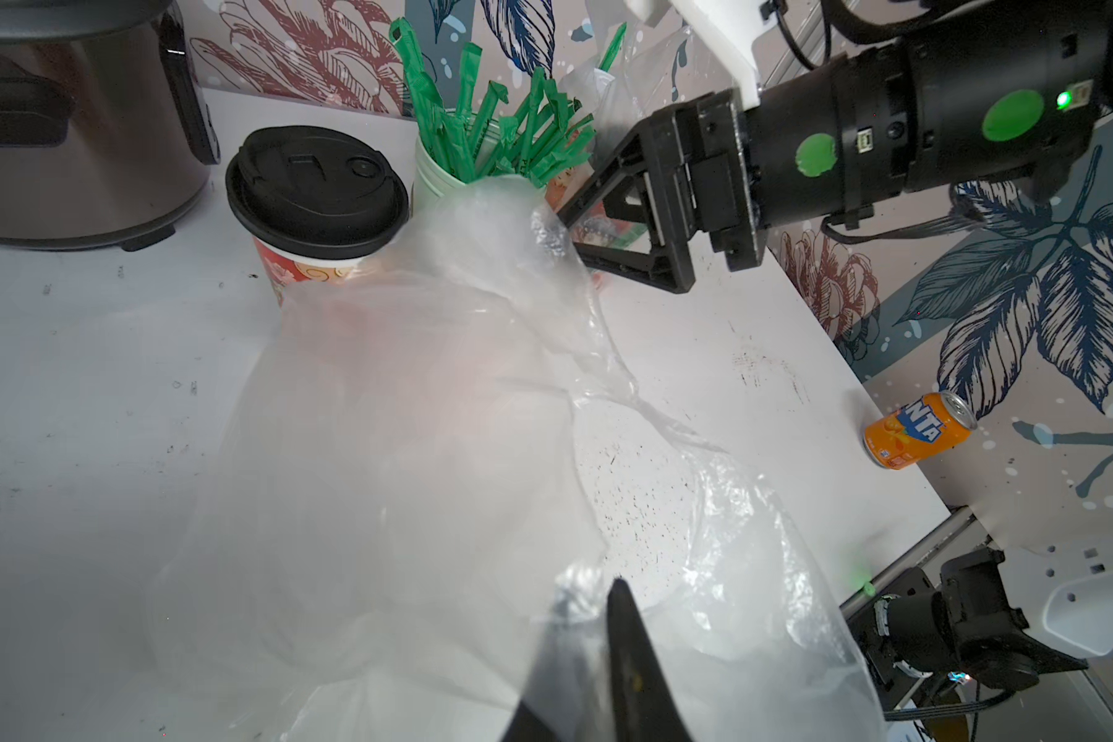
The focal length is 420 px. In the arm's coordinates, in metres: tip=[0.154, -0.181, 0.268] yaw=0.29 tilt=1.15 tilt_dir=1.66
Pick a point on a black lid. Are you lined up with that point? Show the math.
Black lid: at (315, 191)
Where the gripper would land if lowered vertically: (436, 661)
Offset right in the image ≈ -0.126 m
Offset up in the image ≈ 0.184 m
Image right, in the arm's axes = (cos(yaw), sin(yaw)) = (cos(0.29), sin(0.29)) = (0.958, 0.286)
Image up, in the arm's axes = (-sin(yaw), cos(yaw)) = (-0.286, 0.958)
Move = offset right × image right + offset up × image up = -0.126 × (0.958, 0.286) + 0.184 × (-0.286, 0.958) = (-0.173, 0.140) m
New position = tip + move = (0.154, -0.181) + (-0.173, 0.140) = (-0.019, -0.041) m
Distance to move = √((-0.173)² + 0.140²) = 0.223 m
Lined up (within 0.02 m)? 0.223 ≥ 0.02, so no
